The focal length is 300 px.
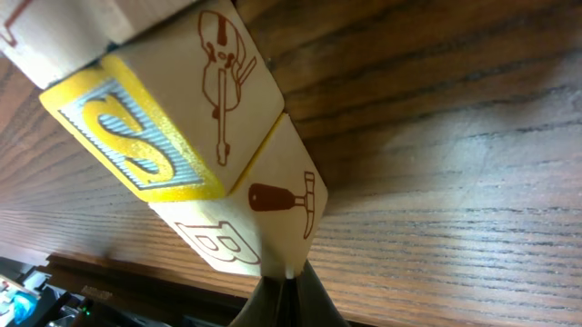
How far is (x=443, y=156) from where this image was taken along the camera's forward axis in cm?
6.9

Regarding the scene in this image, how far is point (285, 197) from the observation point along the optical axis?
0.07m

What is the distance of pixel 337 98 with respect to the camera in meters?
0.07

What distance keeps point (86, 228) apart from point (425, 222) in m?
0.23

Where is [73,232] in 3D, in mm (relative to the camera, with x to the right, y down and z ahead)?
(-171, 56, 233)

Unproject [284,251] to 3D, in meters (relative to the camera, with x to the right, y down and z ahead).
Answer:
(-0.001, 0.022, 0.071)

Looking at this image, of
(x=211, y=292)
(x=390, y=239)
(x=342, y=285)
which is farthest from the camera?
(x=211, y=292)

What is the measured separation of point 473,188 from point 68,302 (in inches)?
13.79

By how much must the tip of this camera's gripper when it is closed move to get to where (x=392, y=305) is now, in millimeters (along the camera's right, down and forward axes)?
(45, 28, 33)

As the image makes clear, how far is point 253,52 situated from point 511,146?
5.9 centimetres

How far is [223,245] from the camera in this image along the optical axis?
0.07 metres

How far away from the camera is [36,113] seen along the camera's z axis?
4.85 inches

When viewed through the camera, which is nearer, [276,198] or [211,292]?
[276,198]

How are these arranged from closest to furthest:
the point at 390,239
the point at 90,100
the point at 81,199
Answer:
the point at 90,100 < the point at 390,239 < the point at 81,199

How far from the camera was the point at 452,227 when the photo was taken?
84mm

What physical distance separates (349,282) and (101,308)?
23.1cm

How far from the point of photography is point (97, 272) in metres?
0.28

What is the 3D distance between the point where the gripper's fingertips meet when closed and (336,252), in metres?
0.03

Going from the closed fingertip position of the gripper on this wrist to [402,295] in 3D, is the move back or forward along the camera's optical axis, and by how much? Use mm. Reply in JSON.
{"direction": "forward", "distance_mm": 25}

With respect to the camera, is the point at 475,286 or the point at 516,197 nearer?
the point at 516,197

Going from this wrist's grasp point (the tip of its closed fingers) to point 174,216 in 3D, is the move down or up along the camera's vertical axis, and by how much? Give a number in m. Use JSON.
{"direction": "up", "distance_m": 0.022}

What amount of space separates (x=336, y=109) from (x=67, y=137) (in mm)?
123

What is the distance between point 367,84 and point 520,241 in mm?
61

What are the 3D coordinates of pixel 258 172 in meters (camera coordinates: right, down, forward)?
(-0.006, 0.002, 0.065)

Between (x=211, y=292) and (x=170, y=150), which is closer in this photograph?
(x=170, y=150)

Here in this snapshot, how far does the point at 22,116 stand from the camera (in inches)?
5.13

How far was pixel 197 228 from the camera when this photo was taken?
6.9cm
